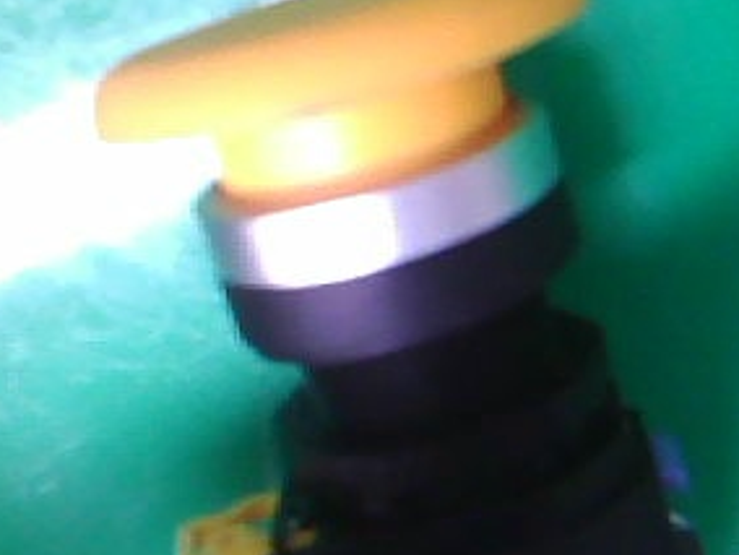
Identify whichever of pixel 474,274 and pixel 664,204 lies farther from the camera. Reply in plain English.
Looks like pixel 664,204.

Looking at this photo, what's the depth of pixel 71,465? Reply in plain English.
It's about 13.5 centimeters away.

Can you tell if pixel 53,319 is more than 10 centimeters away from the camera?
Yes

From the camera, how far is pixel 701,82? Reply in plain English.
Approximately 12.2 centimeters.

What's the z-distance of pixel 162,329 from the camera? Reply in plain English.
I'd estimate 13.1 centimeters.

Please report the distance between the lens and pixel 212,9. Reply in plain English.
12.3 centimeters from the camera.

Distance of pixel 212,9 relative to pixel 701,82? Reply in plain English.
About 4.7 centimeters, straight-line.

